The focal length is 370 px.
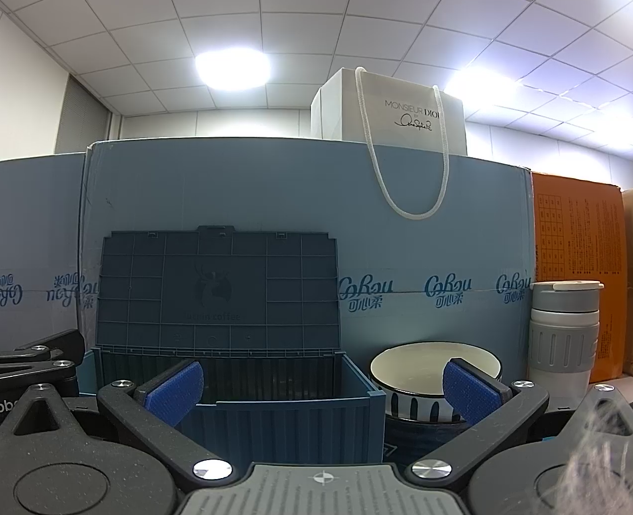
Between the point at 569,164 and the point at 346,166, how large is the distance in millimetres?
4998

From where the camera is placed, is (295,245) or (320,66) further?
(320,66)

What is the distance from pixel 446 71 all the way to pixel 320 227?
3.28m

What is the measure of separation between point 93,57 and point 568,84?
14.023 feet

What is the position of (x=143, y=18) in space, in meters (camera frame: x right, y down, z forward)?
(-1.234, -1.722, 2.056)

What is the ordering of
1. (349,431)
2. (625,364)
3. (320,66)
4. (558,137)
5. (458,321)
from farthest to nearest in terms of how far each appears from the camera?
(558,137)
(320,66)
(625,364)
(458,321)
(349,431)

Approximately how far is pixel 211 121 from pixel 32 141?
202.4 cm

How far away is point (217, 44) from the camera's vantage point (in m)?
2.55

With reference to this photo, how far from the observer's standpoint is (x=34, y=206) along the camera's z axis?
0.970 feet

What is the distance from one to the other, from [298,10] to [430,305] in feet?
8.36

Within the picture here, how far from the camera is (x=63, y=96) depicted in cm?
254.6

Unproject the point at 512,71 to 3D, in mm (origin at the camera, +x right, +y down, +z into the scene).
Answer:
(1733, -1680, 2706)

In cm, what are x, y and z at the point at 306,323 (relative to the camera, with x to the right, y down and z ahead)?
(-0.8, 5.2, 29.3)

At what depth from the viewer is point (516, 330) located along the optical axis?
14.17 inches

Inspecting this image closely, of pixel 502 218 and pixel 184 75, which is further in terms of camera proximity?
pixel 184 75

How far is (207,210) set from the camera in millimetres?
307

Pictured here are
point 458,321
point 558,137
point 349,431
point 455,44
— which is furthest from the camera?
point 558,137

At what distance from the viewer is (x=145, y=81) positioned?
3.02m

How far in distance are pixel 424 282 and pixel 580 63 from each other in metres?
3.35

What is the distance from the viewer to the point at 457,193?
13.82 inches

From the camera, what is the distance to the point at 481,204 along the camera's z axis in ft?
1.17

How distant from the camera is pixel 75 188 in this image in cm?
30.6

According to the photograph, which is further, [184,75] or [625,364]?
[184,75]
